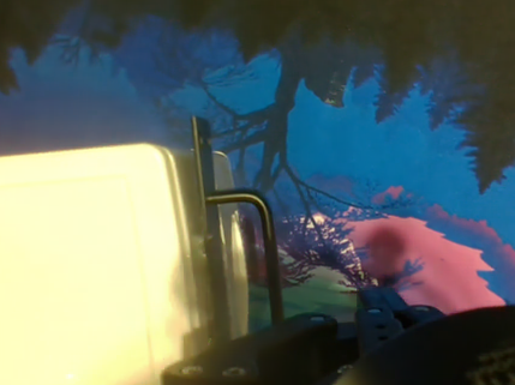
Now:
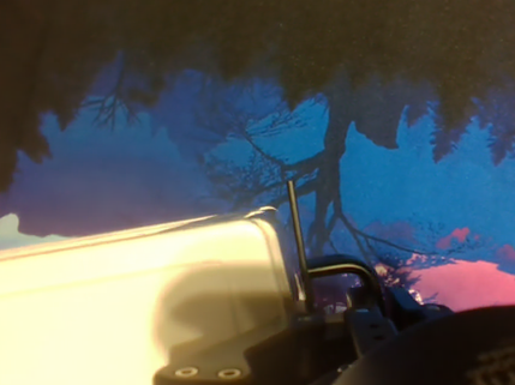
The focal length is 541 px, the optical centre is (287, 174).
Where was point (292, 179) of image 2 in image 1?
[242, 128]
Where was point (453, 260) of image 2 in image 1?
[385, 215]
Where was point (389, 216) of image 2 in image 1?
[329, 170]
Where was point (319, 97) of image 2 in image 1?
[273, 53]
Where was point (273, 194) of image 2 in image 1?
[223, 141]
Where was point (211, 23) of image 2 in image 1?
out of view
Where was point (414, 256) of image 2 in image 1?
[351, 208]
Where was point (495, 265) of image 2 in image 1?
[423, 223]
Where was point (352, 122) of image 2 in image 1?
[302, 79]
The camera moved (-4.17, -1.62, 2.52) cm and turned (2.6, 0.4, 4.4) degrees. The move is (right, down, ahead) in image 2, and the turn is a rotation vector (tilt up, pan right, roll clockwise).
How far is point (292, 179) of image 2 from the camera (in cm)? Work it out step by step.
Same point in image 1: (242, 128)
Lens distortion: small
With the camera's turn undone = (242, 128) rotated by (-2.6, -0.4, -4.4) degrees = (236, 156)
Shift in x = 236 - 292 = -56 px
Pixels from centre = 236 - 287 = -51 px
Depth = (focal length * move right - pixels from centre * move ahead) / shift = (541 * (-4.17) - (-51) * 2.52) / (-56) = (-2255.97 - (-128.52)) / (-56) = -2127.45 / (-56) = 38.0 cm
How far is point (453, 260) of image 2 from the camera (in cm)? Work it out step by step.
Same point in image 1: (385, 215)
Lens distortion: small
With the camera's turn undone = (385, 215) rotated by (-2.6, -0.4, -4.4) degrees = (385, 232)
Shift in x = 385 - 453 = -68 px
Pixels from centre = 385 - 287 = 98 px
Depth = (focal length * move right - pixels from centre * move ahead) / shift = (541 * (-4.17) - 98 * 2.52) / (-68) = (-2255.97 - 246.96) / (-68) = -2502.93 / (-68) = 36.8 cm
